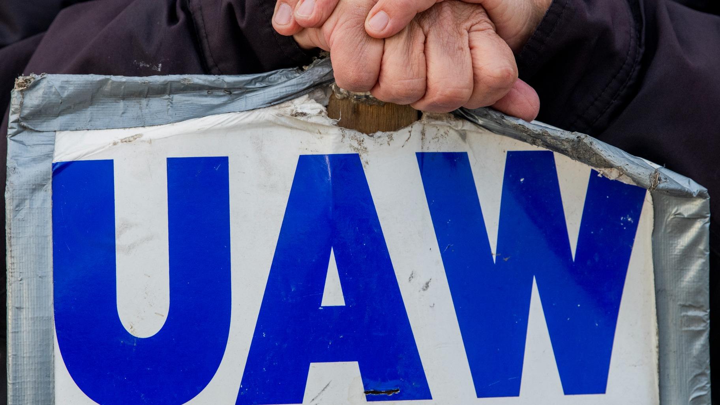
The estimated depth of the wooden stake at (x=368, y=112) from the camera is 33.3 centimetres.
